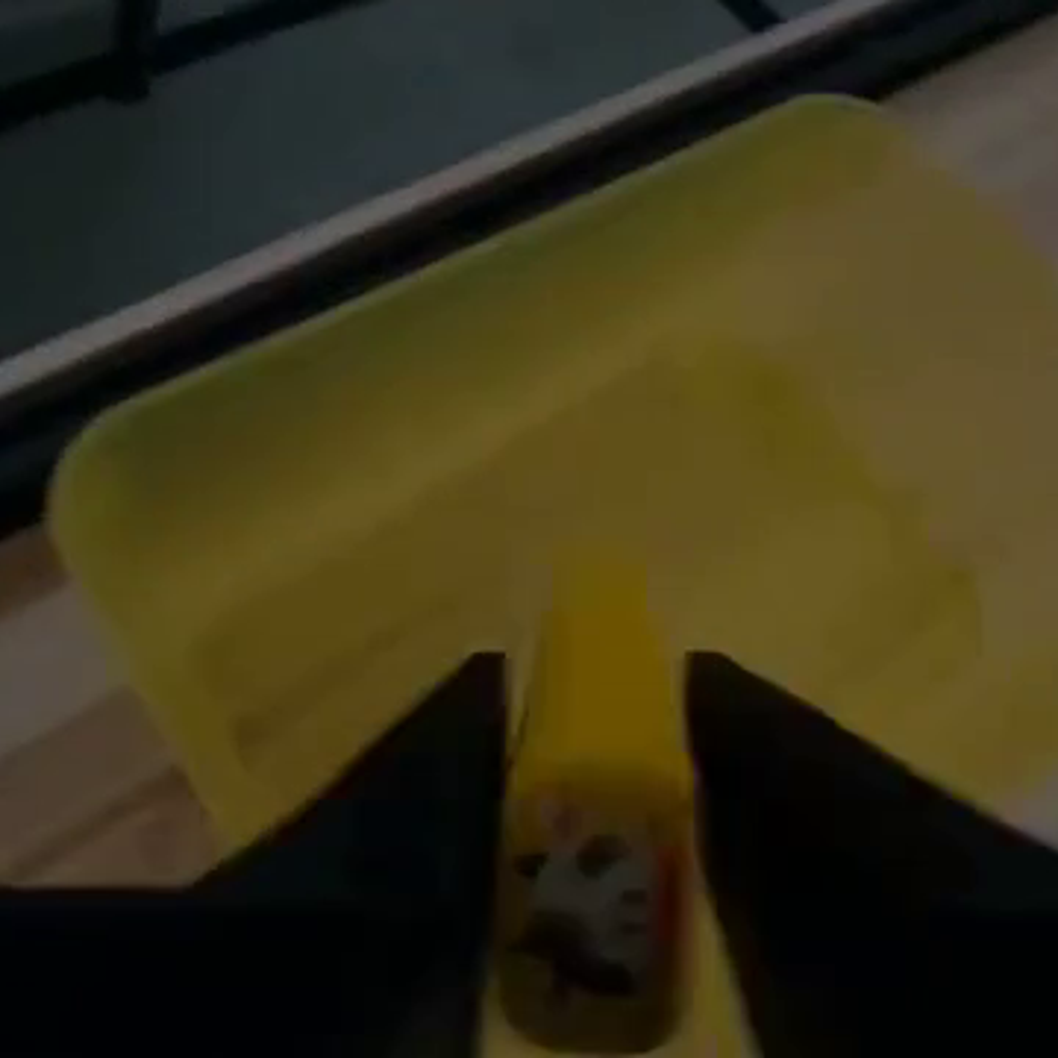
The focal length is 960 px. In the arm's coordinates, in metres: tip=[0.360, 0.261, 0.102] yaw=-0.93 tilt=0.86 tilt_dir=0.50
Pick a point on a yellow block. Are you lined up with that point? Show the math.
Yellow block: at (592, 771)
Where the gripper would land if lowered vertically: (600, 702)
Gap right in the image ≈ -0.007 m
Gap up in the image ≈ -0.015 m
Image right, in the arm's axes = (cos(yaw), sin(yaw)) = (cos(-0.93), sin(-0.93)) = (0.598, -0.802)
Image up, in the arm's axes = (-sin(yaw), cos(yaw)) = (0.802, 0.598)
Move = gap right * image right + gap up * image up = -0.007 * (0.598, -0.802) + (-0.015) * (0.802, 0.598) = (-0.016, -0.003) m
Goal = tip + move = (0.360, 0.261) + (-0.016, -0.003) = (0.344, 0.258) m
Distance to move = sqrt((-0.016)^2 + (-0.003)^2) = 0.016 m
Lined up (within 0.02 m)? 0.016 < 0.02, so yes
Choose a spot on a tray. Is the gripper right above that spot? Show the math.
Tray: at (800, 442)
Where the gripper would land if lowered vertically: (600, 702)
Gap right in the image ≈ 0.074 m
Gap up in the image ≈ 0.097 m
Image right, in the arm's axes = (cos(yaw), sin(yaw)) = (cos(-0.93), sin(-0.93)) = (0.598, -0.802)
Image up, in the arm's axes = (-sin(yaw), cos(yaw)) = (0.802, 0.598)
Move = gap right * image right + gap up * image up = 0.074 * (0.598, -0.802) + 0.097 * (0.802, 0.598) = (0.122, -0.001) m
Goal = tip + move = (0.360, 0.261) + (0.122, -0.001) = (0.482, 0.260) m
Distance to move = sqrt(0.122^2 + (-0.001)^2) = 0.122 m
Lined up (within 0.02 m)? 0.122 >= 0.02, so no
